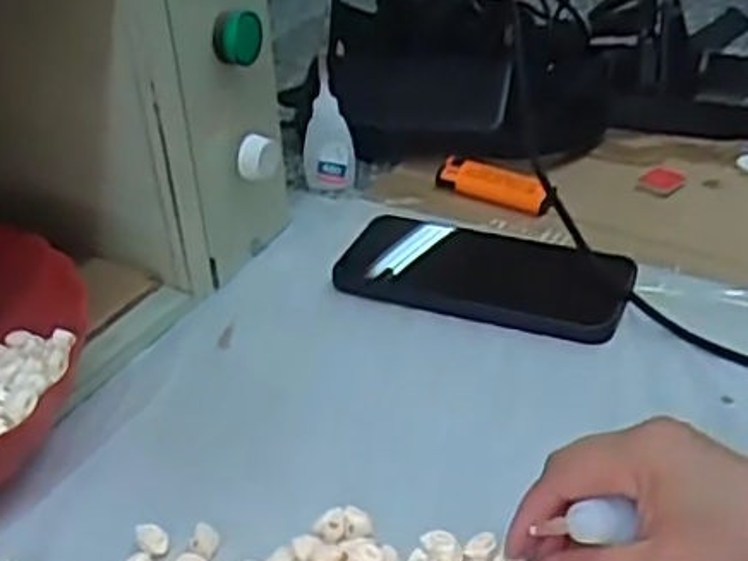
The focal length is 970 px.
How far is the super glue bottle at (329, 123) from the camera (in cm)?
65.9
